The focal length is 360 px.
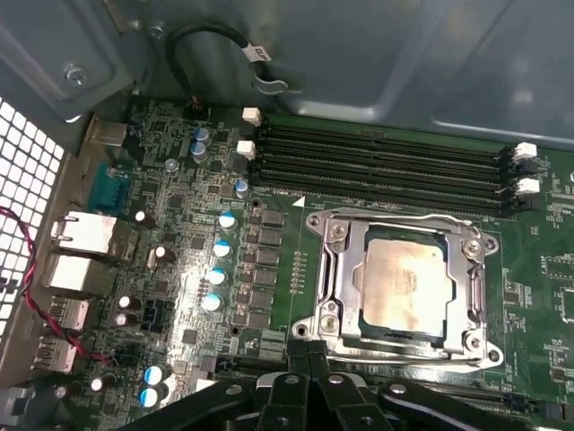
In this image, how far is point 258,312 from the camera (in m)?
0.173

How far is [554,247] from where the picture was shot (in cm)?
18.8

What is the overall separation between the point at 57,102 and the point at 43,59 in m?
0.021

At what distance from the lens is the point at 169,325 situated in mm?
173

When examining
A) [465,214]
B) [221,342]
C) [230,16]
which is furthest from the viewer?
[465,214]

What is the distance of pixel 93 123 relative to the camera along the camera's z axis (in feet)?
0.566

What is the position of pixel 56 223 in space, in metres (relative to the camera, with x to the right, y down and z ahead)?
(-0.100, 0.002, 0.154)

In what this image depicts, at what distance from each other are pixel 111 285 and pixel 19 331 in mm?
42

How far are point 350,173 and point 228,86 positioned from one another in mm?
81

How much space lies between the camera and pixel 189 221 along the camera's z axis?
0.616 ft

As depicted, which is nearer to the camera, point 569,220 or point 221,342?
point 221,342

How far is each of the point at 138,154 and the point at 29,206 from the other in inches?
2.53

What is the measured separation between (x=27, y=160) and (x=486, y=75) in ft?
0.650

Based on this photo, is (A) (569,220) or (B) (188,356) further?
(A) (569,220)

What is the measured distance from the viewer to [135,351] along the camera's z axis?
16.8 centimetres

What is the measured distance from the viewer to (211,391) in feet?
0.343

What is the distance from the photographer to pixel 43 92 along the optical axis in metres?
0.133

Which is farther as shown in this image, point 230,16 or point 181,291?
point 181,291

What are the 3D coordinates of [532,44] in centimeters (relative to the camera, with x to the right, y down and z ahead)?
(10.0, -7.0, 14.2)

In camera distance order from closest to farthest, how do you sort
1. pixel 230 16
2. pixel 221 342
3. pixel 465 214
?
1. pixel 230 16
2. pixel 221 342
3. pixel 465 214

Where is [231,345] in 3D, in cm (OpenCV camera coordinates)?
(-2.5, 6.0, 17.1)

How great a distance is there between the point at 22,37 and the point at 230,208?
0.109 metres

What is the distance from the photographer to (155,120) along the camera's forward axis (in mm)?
204
